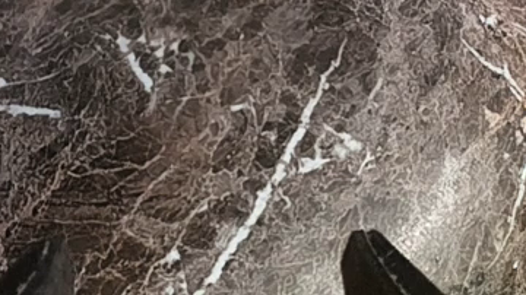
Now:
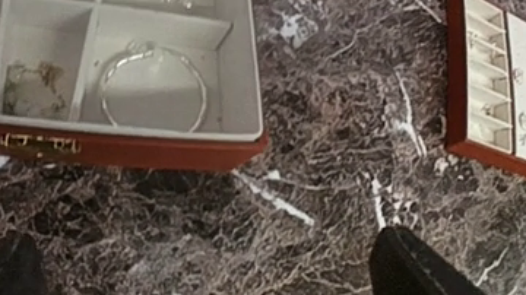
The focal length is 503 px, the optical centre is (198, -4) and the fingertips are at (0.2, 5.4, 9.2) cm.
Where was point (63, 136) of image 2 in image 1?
out of view
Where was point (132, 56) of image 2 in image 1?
out of view
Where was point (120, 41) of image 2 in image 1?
out of view
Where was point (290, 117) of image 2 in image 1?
out of view
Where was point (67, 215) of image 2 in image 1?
out of view
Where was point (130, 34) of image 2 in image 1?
out of view
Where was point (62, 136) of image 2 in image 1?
out of view
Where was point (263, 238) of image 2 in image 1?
[11, 152]
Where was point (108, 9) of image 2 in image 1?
out of view
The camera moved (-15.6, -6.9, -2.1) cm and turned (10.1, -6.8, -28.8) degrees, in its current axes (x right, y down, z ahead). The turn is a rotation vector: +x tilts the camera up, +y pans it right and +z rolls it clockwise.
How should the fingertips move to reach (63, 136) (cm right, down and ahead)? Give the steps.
Match in image 1: out of view, so can't triangulate
Depth by eye ≈ 22.4 cm
Right of the camera ≈ -6.3 cm
Down from the camera ≈ 6.6 cm
Offset = (right, down, depth) − fingertips = (-6.3, 6.6, 22.4) − (0.2, 5.4, 9.2) = (-6.5, 1.2, 13.2) cm
Would the fingertips close on that exact spot? no
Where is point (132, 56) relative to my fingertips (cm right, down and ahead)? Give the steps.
Match in image 1: out of view, so can't triangulate
Depth by eye ≈ 30.4 cm
Right of the camera = (x − centre x) × depth ÷ focal length = (132 − 198) × 30.4 ÷ 503 = -4.0 cm
Down from the camera = (y − centre y) × depth ÷ focal length = (56 − (-4)) × 30.4 ÷ 503 = 3.6 cm
Offset = (right, down, depth) − fingertips = (-4.0, 3.6, 30.4) − (0.2, 5.4, 9.2) = (-4.2, -1.8, 21.2) cm
Would the fingertips close on that exact spot? no
